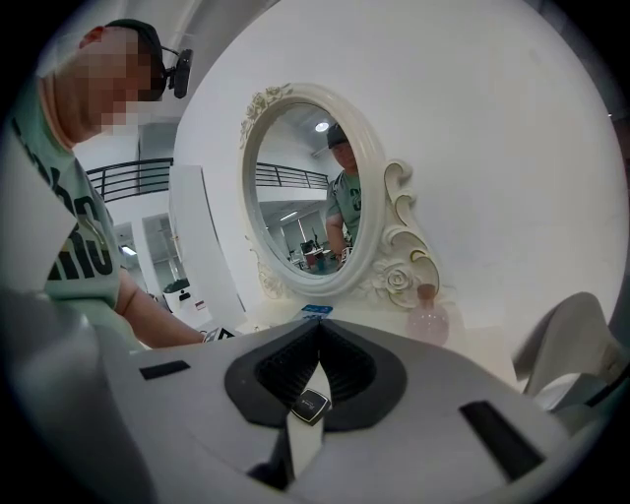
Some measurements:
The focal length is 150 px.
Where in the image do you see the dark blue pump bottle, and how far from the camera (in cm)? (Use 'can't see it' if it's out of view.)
can't see it

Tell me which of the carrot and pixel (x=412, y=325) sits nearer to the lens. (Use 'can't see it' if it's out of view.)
can't see it

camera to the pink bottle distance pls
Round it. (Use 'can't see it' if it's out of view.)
Roughly 19 centimetres

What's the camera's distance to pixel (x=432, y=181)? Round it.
Roughly 23 centimetres

